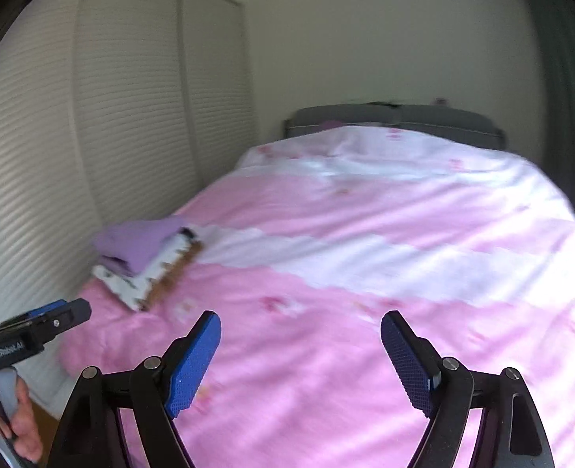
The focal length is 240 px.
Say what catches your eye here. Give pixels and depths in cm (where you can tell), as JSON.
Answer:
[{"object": "pink duvet", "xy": [376, 250], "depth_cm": 45.7}, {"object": "wardrobe", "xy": [100, 132]}]

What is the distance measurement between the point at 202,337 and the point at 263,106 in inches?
97.34

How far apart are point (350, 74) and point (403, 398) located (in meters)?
2.254

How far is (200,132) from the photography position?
65.07 inches

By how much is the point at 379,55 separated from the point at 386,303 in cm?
213.7

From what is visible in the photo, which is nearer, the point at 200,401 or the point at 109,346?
the point at 200,401

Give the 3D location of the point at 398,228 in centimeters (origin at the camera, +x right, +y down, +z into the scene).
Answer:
(23.9, -1.4, 49.1)

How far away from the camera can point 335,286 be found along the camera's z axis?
439 mm

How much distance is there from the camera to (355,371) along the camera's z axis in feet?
0.927

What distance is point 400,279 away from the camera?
0.410 m

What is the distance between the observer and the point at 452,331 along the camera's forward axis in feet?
0.975

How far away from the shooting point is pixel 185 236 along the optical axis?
57.3 cm

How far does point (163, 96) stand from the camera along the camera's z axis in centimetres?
125.6

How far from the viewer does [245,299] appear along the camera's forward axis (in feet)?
1.410

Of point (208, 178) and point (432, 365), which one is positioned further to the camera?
point (208, 178)

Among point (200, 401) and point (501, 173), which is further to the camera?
point (501, 173)

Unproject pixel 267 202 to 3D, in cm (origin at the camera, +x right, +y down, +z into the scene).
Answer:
(-5.9, -9.2, 70.3)

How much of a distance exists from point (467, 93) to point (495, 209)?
1.786 meters
